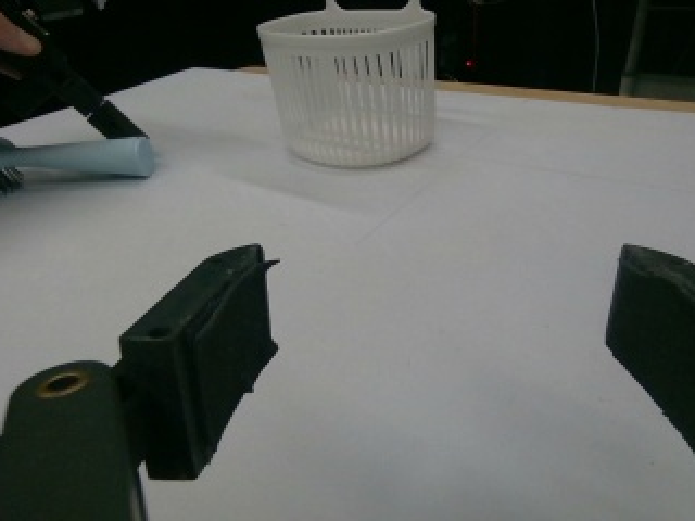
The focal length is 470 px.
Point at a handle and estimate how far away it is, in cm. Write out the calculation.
Position in the image: (111, 157)
Edge pixels: (14, 157), (153, 157)
Size in pixels = 153 - 14 = 139 px
Actual size ≈ 10.5 cm
Distance = focal length · actual size / size in pixels = 470 · 10.5 / 139 = 35.5 cm
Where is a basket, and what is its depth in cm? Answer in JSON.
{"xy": [348, 59], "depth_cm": 29.9}
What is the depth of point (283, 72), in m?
0.330
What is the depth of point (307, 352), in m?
0.201
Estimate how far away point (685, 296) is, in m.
0.077
